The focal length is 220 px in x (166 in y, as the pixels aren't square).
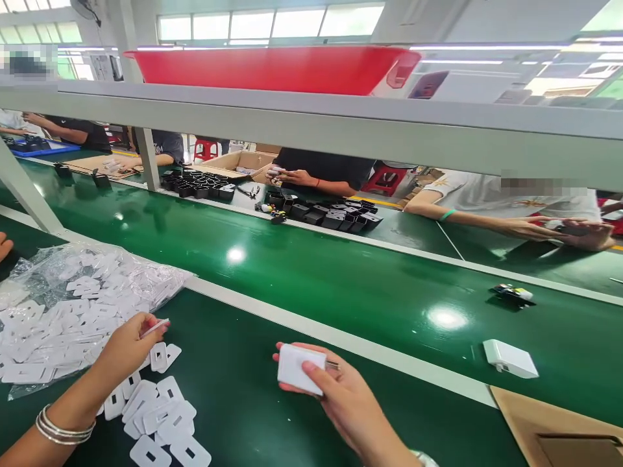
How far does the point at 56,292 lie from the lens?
0.289 meters

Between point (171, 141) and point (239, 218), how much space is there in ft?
2.744

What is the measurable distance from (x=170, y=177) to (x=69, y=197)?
1588 mm

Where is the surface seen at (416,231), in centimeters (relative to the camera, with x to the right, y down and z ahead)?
(37.3, -1.3, 106.0)

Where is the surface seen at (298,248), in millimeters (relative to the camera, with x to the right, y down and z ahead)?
(-41, 60, 692)

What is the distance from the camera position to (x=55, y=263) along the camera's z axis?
32.6 cm

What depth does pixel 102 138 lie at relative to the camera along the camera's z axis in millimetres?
1205

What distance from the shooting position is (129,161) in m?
0.734

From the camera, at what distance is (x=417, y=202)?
1.222 metres

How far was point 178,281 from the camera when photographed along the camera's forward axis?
0.401 metres

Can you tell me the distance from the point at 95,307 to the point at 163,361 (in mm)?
184

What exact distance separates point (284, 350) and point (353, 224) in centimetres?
62.9

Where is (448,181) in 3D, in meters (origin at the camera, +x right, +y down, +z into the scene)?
(0.558, -0.307, 1.262)

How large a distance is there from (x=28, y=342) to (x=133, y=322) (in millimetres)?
199

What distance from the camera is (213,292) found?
43.5 cm

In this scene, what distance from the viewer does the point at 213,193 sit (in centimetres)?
82.0

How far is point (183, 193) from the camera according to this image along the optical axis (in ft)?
2.515
